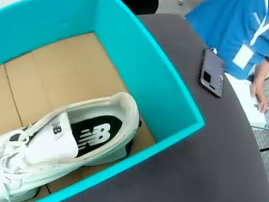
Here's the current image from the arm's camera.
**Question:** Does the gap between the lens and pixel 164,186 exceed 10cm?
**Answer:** yes

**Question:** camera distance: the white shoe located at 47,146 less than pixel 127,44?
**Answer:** yes

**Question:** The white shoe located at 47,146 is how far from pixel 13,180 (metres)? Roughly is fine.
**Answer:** around 0.06m

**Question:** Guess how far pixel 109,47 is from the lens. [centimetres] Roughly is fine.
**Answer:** around 36cm

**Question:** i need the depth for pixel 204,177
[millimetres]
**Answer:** around 339mm

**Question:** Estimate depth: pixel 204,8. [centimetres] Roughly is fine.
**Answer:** around 69cm

